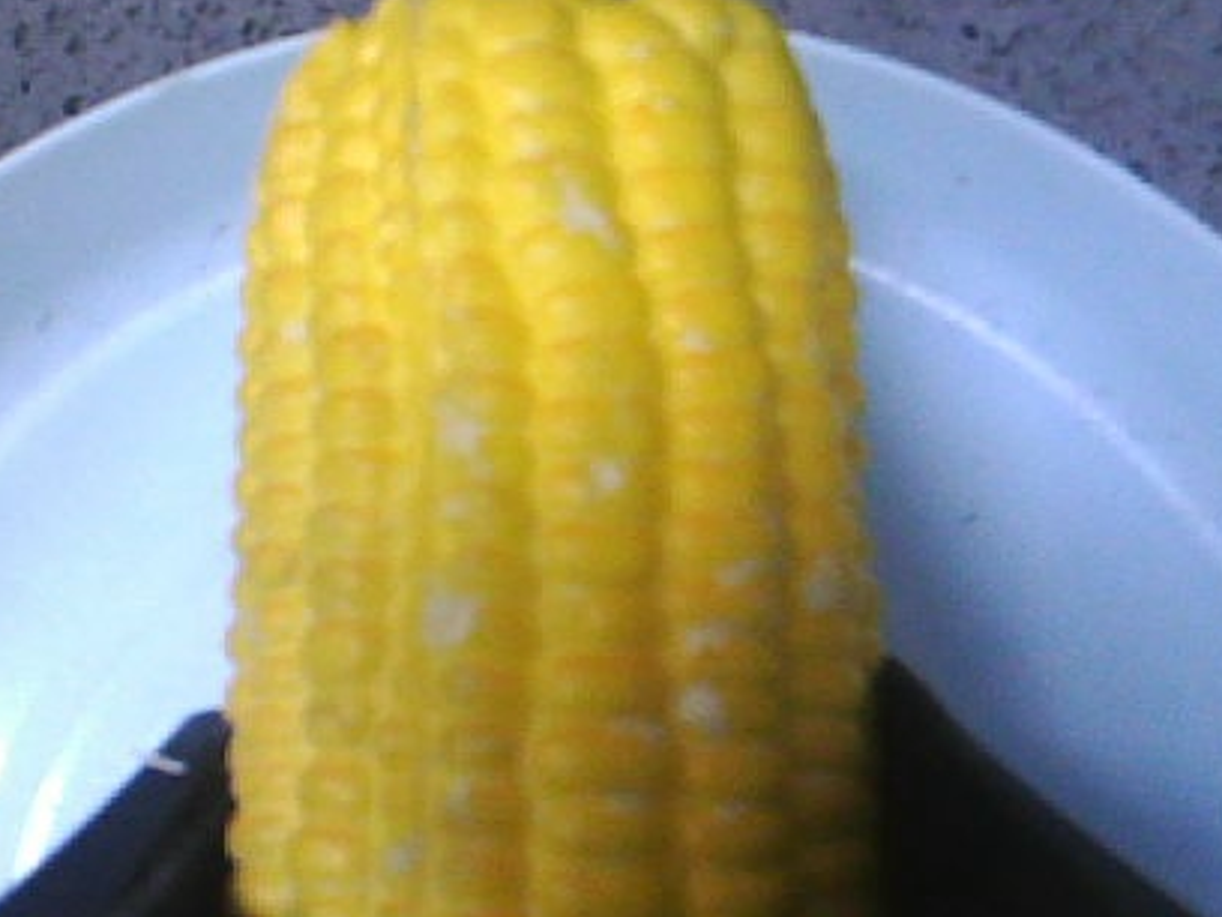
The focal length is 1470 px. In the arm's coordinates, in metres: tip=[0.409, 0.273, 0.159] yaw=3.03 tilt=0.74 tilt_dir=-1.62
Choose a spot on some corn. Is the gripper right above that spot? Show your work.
Corn: pixel (552, 636)
Spot straight below the gripper: (570, 810)
Error right in the image: about 0.001 m
Error up in the image: about 0.007 m
Image right, in the arm's axes = (cos(yaw), sin(yaw)) = (cos(3.03), sin(3.03)) = (-0.994, 0.111)
Image up, in the arm's axes = (-sin(yaw), cos(yaw)) = (-0.111, -0.994)
Move = error right * image right + error up * image up = 0.001 * (-0.994, 0.111) + 0.007 * (-0.111, -0.994) = (-0.002, -0.007) m
Goal = tip + move = (0.409, 0.273) + (-0.002, -0.007) = (0.407, 0.266) m
Length of the move = sqrt((-0.002)^2 + (-0.007)^2) = 0.007 m
Lined up (within 0.02 m)? 0.007 < 0.02, so yes
